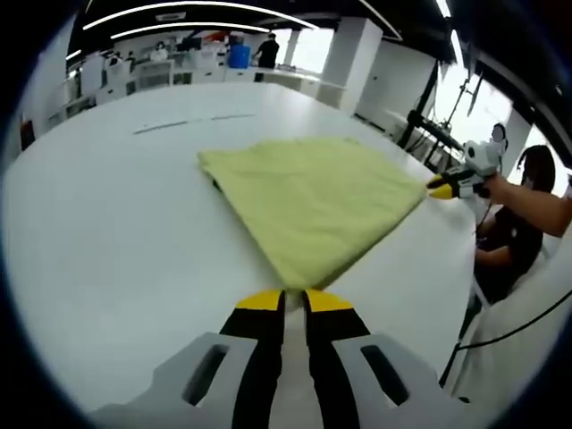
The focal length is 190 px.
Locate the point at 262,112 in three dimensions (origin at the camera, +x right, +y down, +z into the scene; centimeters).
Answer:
(-8.3, -26.1, 44.9)

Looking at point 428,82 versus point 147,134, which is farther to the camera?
point 428,82

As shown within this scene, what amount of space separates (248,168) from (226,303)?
165mm

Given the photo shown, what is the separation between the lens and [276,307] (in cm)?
8.7

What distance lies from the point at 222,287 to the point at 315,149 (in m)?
0.268

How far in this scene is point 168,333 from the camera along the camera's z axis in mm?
89

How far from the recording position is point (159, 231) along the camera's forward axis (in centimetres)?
14.4

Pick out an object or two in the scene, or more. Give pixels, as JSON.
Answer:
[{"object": "white desk", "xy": [116, 232]}]

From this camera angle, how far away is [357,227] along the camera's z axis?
0.661 ft

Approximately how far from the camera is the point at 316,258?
0.159 metres

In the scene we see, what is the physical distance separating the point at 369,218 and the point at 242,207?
148 millimetres

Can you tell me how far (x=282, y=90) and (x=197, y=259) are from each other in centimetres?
90.7

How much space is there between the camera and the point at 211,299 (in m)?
0.117

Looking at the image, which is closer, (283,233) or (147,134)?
(283,233)

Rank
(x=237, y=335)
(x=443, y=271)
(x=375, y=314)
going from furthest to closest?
(x=443, y=271) > (x=375, y=314) > (x=237, y=335)

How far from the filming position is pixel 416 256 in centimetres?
20.0

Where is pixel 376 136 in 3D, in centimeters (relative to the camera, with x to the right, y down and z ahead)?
(28.1, -25.3, 56.5)

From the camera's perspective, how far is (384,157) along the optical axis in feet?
1.349
